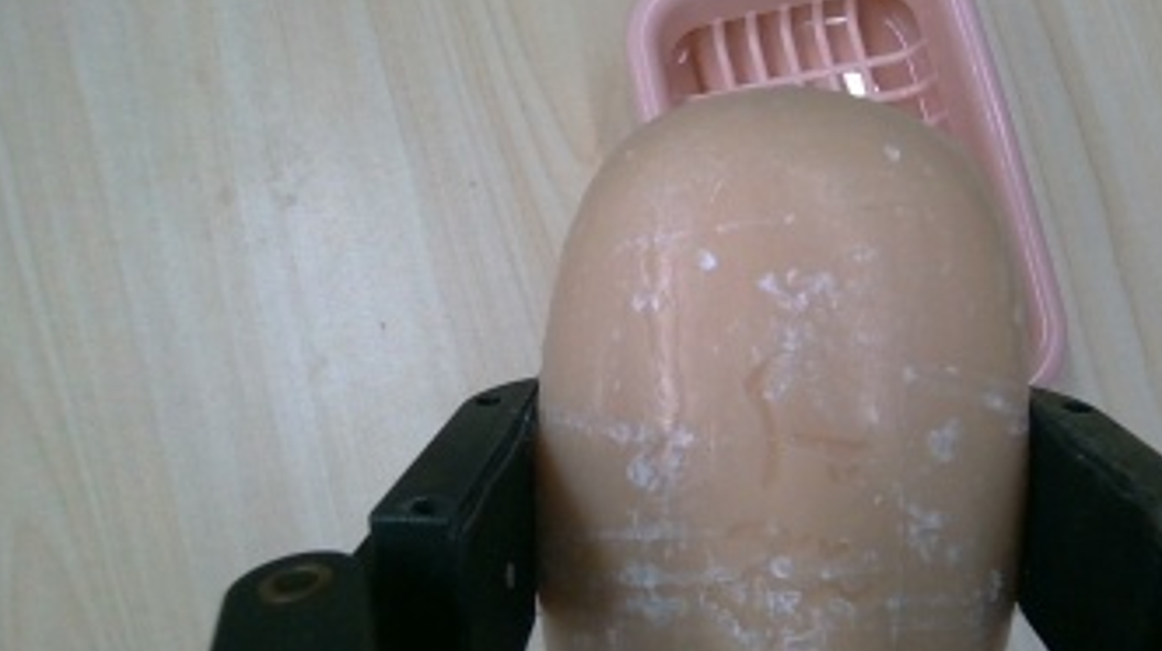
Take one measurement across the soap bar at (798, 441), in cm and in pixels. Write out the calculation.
True size ≈ 5.2 cm
Opposite edges: (540, 441), (1023, 441)
Size in the image = 1023 - 540 = 483 px
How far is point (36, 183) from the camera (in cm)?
20.8
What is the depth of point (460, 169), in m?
0.209
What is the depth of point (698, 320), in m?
0.073
